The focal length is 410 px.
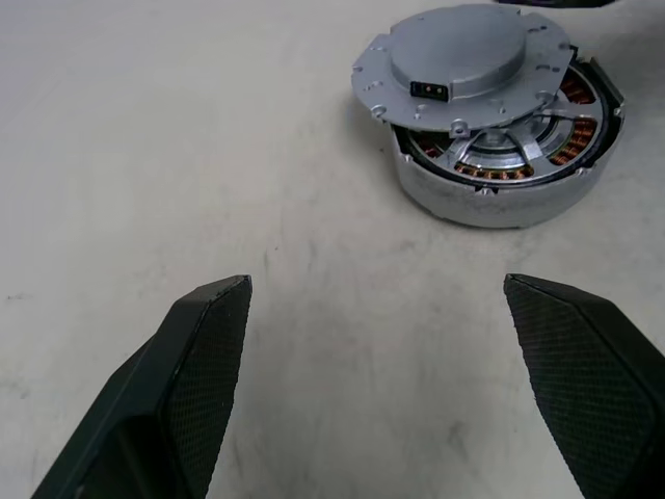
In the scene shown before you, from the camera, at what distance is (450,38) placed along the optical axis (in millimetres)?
160

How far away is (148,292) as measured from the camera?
17.8 centimetres

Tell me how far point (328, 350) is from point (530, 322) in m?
0.079

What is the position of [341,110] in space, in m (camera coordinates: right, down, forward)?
(0.004, -0.074, 0.214)

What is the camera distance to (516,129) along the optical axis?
148 millimetres

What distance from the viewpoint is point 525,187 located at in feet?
0.466

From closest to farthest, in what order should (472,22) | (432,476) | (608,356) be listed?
(608,356) < (432,476) < (472,22)

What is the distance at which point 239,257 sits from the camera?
180 mm

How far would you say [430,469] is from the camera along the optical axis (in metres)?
0.126

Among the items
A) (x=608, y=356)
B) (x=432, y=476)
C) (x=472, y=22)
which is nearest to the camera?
(x=608, y=356)

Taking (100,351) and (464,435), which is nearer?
(464,435)

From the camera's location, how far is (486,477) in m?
0.121

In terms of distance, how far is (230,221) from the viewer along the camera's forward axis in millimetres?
191

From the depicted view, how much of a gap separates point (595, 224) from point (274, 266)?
0.130 m

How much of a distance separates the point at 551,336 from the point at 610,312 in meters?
0.013

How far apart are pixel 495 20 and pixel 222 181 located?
13.9 centimetres

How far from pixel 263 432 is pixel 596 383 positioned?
10.7 cm

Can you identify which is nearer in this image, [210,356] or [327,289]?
[210,356]

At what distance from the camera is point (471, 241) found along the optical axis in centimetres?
16.5

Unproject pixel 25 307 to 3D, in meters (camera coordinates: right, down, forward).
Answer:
(-0.141, 0.026, 0.185)

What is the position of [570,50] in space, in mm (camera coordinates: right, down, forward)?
(91, -77, 154)

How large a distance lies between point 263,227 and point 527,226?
11.0 cm

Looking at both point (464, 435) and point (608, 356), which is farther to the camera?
point (464, 435)
